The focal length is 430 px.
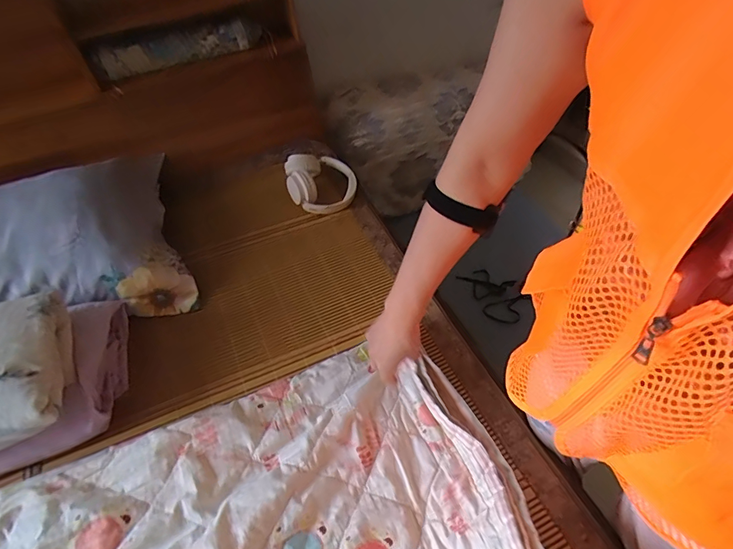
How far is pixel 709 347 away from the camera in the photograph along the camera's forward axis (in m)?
0.249

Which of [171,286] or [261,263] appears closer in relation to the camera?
[171,286]

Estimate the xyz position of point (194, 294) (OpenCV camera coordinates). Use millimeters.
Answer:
(-351, 40, 869)

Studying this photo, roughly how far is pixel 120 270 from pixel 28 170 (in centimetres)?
46.5

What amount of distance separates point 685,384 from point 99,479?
735 mm

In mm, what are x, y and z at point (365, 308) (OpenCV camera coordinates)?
(-3, 69, 873)

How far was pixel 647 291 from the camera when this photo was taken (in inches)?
9.63

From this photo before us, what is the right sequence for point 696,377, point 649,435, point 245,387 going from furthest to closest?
1. point 245,387
2. point 649,435
3. point 696,377

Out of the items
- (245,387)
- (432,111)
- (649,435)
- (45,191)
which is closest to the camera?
(649,435)

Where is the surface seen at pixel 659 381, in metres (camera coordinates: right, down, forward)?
(0.206, 0.075, 0.300)

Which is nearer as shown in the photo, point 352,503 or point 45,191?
point 352,503

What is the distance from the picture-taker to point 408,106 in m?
1.314

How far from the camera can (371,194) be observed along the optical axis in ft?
4.501

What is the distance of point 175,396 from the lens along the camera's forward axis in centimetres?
74.8

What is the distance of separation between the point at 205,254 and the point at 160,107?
37.6 centimetres

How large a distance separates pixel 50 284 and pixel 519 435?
2.837ft

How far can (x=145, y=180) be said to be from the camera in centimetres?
99.0

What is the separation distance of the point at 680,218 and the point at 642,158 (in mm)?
51

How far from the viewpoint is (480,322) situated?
122.3 centimetres

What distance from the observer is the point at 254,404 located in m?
0.693

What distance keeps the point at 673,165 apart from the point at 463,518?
0.519 m

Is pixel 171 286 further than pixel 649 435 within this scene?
Yes

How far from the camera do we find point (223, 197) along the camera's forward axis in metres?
1.110
